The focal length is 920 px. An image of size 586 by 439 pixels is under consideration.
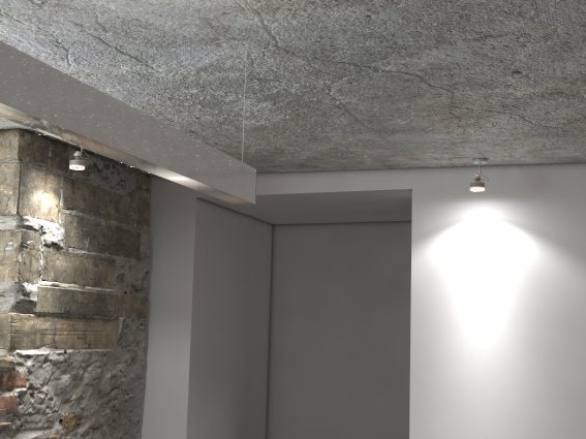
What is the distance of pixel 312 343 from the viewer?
6.53 m

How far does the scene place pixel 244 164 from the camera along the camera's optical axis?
2.79 m

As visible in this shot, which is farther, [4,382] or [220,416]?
[220,416]

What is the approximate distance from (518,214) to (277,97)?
1.81 metres

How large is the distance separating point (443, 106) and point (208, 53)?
43.6 inches

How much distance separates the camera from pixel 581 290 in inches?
186

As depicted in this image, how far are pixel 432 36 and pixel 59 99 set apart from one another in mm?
1395

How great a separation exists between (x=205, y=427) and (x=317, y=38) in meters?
3.28

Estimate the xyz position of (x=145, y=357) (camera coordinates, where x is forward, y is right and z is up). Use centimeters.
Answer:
(543, -88, -82)

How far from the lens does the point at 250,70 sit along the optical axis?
3.25 m

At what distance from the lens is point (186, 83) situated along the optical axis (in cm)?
344

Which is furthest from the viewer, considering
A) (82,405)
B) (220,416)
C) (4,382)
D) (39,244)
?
(220,416)

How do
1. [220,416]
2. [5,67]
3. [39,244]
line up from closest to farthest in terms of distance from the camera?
1. [5,67]
2. [39,244]
3. [220,416]

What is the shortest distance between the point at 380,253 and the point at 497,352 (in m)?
1.77

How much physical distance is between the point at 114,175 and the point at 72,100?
3236mm

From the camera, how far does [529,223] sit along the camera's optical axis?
15.9ft

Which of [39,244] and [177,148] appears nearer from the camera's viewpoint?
[177,148]

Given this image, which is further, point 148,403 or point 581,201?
point 148,403

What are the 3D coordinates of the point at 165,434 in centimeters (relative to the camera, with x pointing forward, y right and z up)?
(533, -74, -125)

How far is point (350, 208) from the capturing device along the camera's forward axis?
5.83m

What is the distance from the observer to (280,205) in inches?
226

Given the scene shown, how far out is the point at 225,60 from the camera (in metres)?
3.13

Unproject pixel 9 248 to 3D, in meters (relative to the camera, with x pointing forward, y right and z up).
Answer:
(4.25, -1.33, -0.14)
